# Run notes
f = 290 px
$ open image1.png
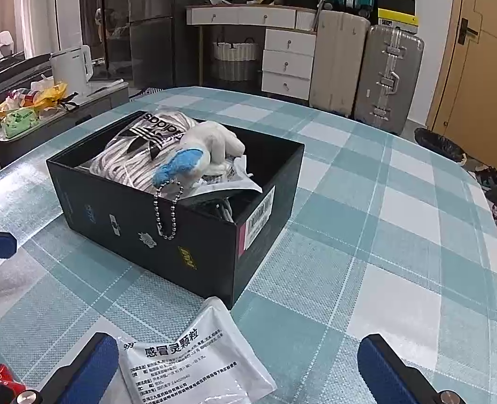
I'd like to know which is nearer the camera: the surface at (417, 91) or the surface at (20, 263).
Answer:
The surface at (20, 263)
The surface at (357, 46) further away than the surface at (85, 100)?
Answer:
Yes
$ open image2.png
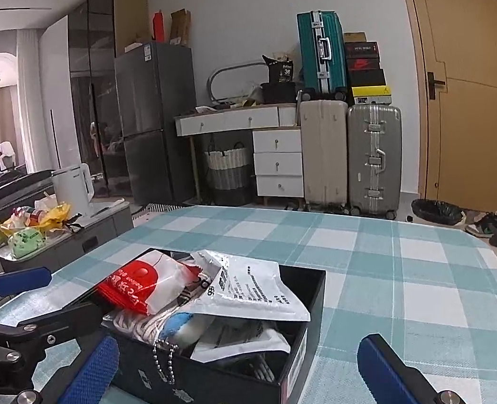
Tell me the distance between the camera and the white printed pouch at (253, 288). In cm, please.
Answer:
17.5cm
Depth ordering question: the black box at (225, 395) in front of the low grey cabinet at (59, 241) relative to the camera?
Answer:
Yes
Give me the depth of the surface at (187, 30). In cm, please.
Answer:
236.1cm
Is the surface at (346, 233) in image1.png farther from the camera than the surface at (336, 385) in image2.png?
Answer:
Yes
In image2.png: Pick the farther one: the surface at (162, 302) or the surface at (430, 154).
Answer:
The surface at (430, 154)
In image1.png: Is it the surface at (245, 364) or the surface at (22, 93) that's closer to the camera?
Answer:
The surface at (245, 364)
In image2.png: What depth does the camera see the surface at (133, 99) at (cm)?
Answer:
228.3cm
